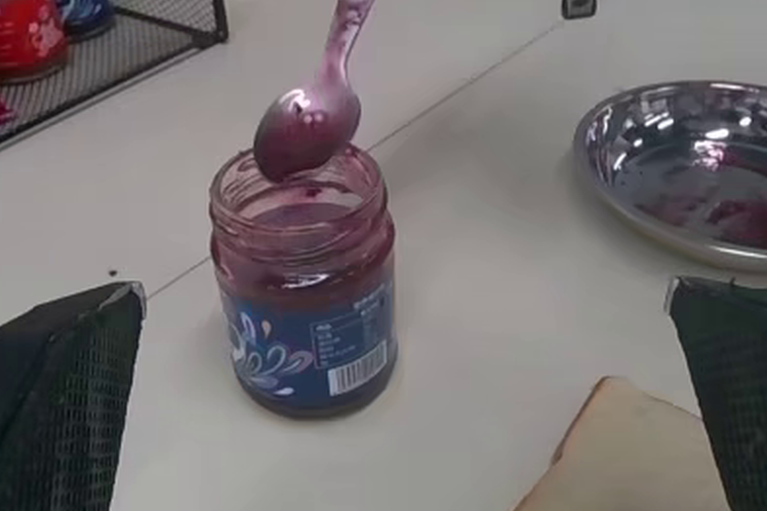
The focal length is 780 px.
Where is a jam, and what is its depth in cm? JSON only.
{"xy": [299, 242], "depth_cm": 21.6}
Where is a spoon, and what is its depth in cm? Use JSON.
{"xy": [309, 125], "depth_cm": 22.4}
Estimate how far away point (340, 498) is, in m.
0.23
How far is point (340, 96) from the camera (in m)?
0.23
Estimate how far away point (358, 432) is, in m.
0.26
